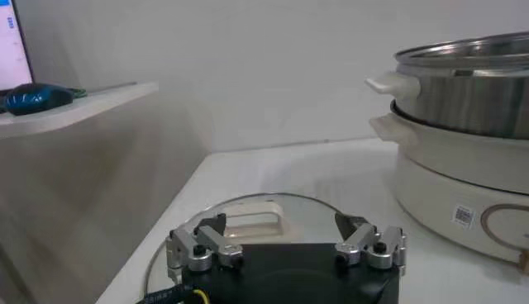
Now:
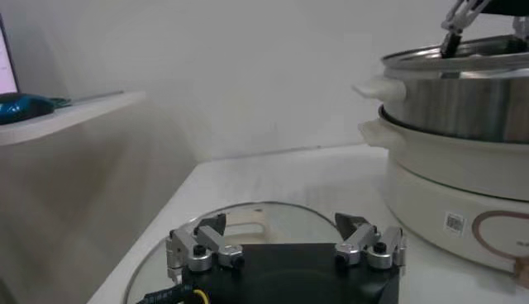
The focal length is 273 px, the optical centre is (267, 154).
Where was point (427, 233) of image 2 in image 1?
[435, 225]
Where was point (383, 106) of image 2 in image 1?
[395, 102]
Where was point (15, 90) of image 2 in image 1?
[30, 81]
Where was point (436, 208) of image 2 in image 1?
[445, 201]
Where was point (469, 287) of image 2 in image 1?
[475, 277]
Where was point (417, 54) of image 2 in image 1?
[430, 50]
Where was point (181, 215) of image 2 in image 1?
[194, 204]
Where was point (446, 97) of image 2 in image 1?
[460, 94]
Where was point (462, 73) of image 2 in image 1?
[476, 71]
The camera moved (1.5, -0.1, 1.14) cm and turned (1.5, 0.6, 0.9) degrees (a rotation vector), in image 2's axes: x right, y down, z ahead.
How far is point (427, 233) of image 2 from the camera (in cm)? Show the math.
Match in image 1: (435, 225)
Lens distortion: small
Corrected for the turn = (435, 225) rotated by (-1.5, -0.6, -0.9) degrees = (433, 230)
Disparity in x = 433 − 427 = 6 px, too small to triangulate
Depth ≈ 32.0 cm
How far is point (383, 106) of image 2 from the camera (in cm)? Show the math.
Match in image 1: (395, 102)
Lens distortion: small
Corrected for the turn = (395, 102) rotated by (-1.5, -0.6, -0.9) degrees = (390, 108)
Disparity in x = 390 − 383 = 7 px, too small to triangulate
Depth ≈ 37.6 cm
